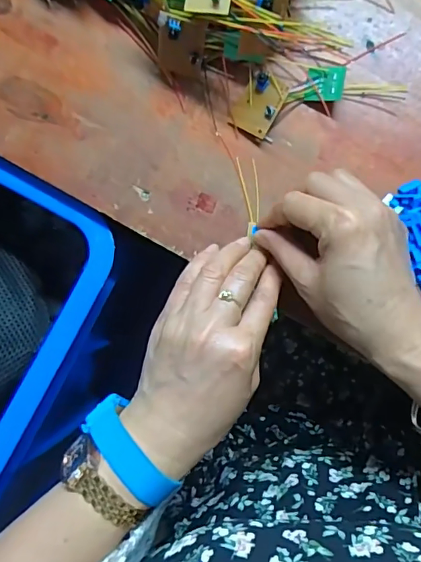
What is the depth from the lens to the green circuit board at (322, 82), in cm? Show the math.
Opposite edges: (306, 87), (344, 86)
True span across the line of sight: about 2.8 cm
Apparent span = sqrt((344 - 306)^2 + (87 - 86)^2) = 38 px
Focal length: about 470 px
Distance from the camera = focal length * true span / apparent span = 470 * 2.8 / 38 = 34.6 cm
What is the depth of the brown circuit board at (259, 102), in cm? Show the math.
Opposite edges: (274, 76), (242, 131)
True span across the line of sight: about 4.6 cm
Apparent span = sqrt((274 - 242)^2 + (131 - 76)^2) = 64 px
Distance from the camera = focal length * true span / apparent span = 470 * 4.6 / 64 = 33.8 cm
